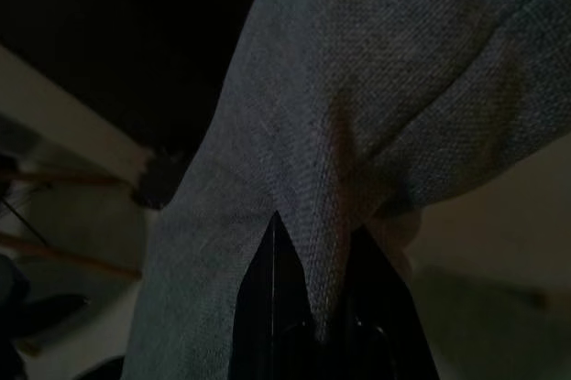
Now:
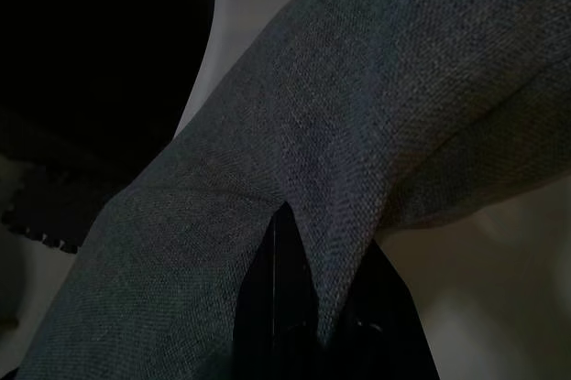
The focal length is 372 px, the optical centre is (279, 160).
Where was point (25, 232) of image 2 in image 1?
[146, 205]
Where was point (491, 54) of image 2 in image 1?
on the gripper
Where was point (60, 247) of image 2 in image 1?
hidden
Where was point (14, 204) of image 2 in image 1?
[139, 183]
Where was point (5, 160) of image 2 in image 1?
[135, 146]
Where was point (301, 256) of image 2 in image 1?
on the gripper
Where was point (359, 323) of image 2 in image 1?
on the gripper
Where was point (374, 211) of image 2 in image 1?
on the gripper
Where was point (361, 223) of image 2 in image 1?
on the gripper
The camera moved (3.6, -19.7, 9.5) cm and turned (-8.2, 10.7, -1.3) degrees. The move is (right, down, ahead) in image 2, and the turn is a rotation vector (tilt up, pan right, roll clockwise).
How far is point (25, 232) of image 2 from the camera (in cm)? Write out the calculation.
Match in image 1: (146, 205)
Lens distortion: small
With the camera's turn undone = (146, 205) rotated by (8.2, -10.7, 1.3) degrees = (62, 149)
Shift in y = 149 - 232 = -83 px
Pixels from centre = 149 - 160 = -11 px
Depth = (focal length · move down - pixels from centre · move ahead) / shift = (372 · (-19.7) - (-11) · 9.5) / (-83) = (-7328.4 - (-104.5)) / (-83) = -7223.9 / (-83) = 87.0 cm
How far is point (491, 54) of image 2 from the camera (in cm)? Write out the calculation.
Match in image 1: it moves with the camera, so can't triangulate
Depth ≈ 6.5 cm
